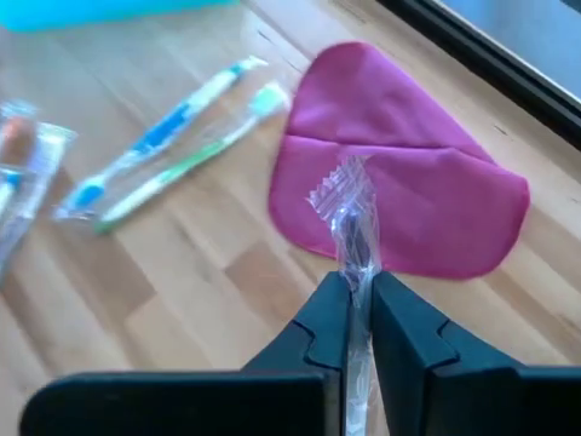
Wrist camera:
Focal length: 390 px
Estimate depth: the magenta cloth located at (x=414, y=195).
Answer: 28.7 cm
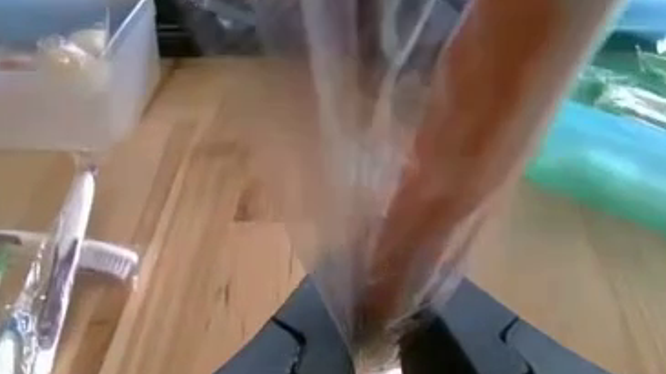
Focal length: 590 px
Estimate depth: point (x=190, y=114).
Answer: 42.0 cm
